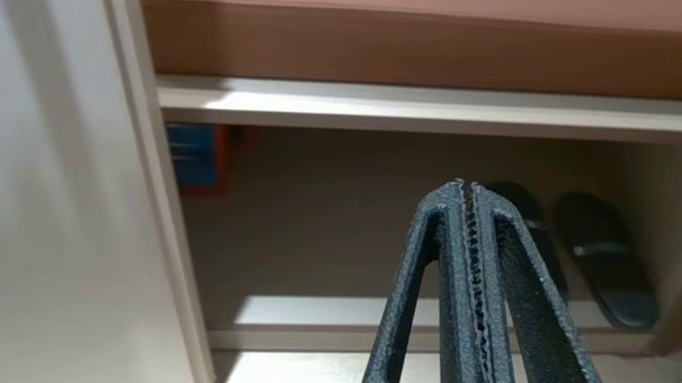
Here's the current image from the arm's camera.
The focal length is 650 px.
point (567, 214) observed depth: 1048 millimetres
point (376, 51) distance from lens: 700 millimetres
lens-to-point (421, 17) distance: 674 millimetres
